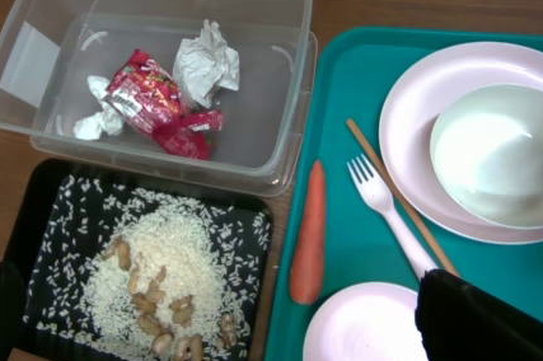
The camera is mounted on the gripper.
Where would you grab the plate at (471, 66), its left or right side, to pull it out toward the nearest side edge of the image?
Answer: right
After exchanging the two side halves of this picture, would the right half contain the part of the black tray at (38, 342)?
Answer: yes
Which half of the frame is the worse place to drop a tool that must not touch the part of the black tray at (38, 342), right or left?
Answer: left
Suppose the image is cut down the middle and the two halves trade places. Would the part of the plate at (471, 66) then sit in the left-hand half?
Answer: yes
